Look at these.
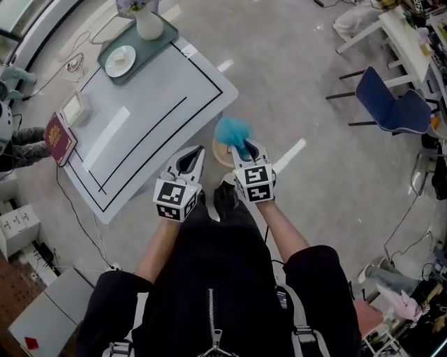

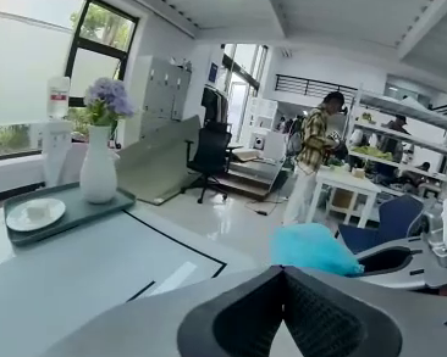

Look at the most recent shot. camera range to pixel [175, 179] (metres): 2.7
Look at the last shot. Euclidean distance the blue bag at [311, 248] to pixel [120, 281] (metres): 0.3
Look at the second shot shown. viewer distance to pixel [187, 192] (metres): 2.7
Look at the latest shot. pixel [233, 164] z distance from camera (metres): 3.5
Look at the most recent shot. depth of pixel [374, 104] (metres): 2.0
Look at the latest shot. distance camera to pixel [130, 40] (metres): 2.7
